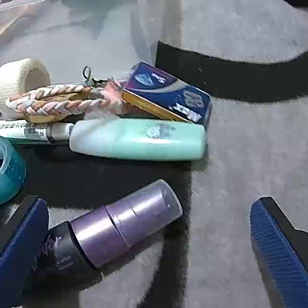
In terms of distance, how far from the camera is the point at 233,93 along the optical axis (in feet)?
0.579

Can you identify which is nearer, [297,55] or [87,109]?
[87,109]

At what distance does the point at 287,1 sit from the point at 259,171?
16.4 centimetres

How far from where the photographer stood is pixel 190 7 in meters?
0.236

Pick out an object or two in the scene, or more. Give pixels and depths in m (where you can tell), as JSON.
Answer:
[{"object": "blue box", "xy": [168, 94], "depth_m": 0.162}, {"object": "bin", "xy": [9, 7], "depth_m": 0.147}, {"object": "mint bottle", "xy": [139, 142], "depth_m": 0.148}, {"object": "purple bottle", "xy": [115, 229], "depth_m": 0.118}, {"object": "braided cord", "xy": [57, 99]}]

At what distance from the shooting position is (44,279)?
0.117 meters

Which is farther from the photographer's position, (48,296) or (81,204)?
(81,204)

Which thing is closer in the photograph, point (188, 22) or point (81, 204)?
point (81, 204)

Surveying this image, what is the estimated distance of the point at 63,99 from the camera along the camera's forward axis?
16.5cm

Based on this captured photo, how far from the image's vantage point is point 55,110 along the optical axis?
155mm

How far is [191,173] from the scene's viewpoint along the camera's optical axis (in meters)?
0.150

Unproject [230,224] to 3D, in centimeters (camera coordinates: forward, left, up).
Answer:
(13.3, -3.6, -3.3)

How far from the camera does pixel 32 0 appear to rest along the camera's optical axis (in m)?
0.143

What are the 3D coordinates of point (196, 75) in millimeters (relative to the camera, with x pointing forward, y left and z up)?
(189, -28, 51)

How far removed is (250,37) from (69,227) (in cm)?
18.0

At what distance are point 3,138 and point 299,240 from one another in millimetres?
159

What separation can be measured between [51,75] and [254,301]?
0.185m

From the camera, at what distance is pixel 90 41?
16.8cm
